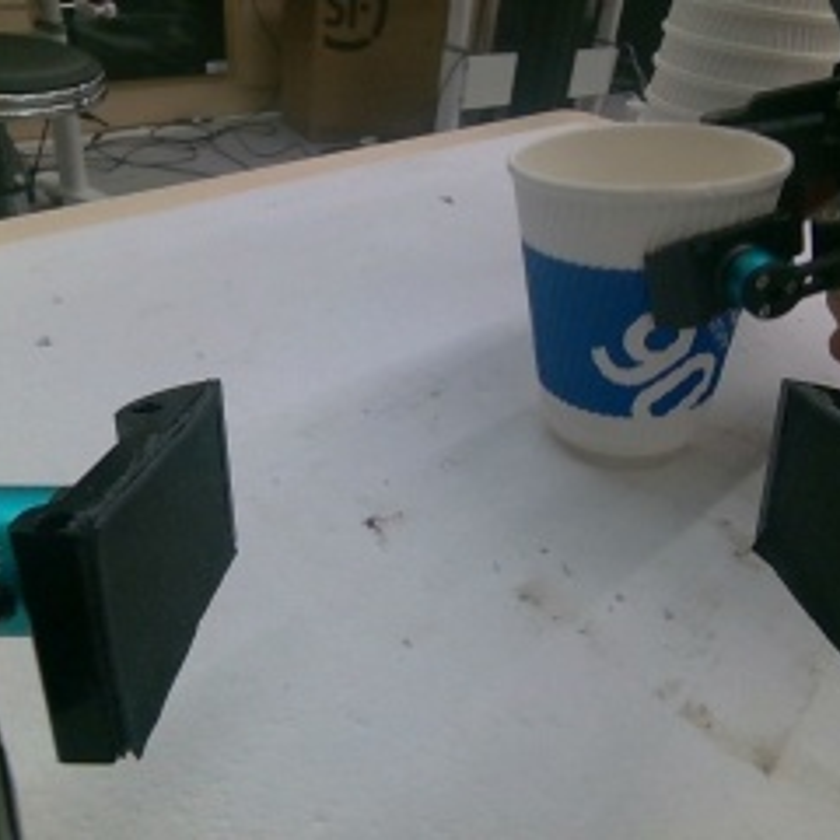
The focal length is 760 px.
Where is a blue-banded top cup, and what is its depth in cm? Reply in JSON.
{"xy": [607, 390], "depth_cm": 24.2}
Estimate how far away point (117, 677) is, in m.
0.07
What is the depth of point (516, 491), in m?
0.25
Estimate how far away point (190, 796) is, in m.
0.16
